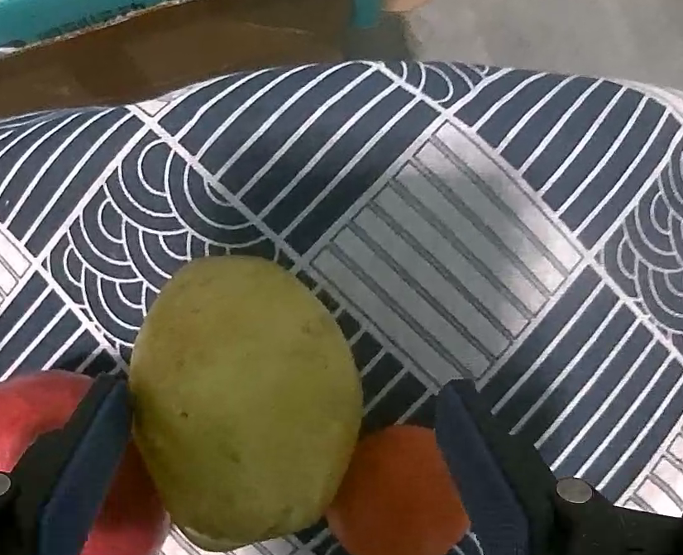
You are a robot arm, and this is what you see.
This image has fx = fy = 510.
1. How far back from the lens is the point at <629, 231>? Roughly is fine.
17 cm.
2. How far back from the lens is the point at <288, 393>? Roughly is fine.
11 cm.
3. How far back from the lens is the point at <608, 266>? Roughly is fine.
17 cm.
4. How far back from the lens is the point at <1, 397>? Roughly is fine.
12 cm.
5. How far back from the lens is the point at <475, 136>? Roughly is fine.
17 cm.
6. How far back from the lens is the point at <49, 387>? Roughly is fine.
13 cm.
